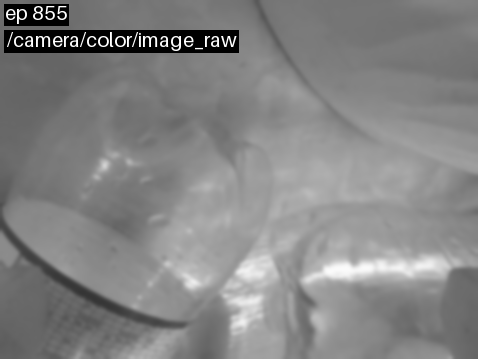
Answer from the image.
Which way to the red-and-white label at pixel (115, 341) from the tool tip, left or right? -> It's left for the red-and-white label at pixel (115, 341).
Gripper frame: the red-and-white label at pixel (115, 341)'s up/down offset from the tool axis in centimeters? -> About 2 centimetres down.
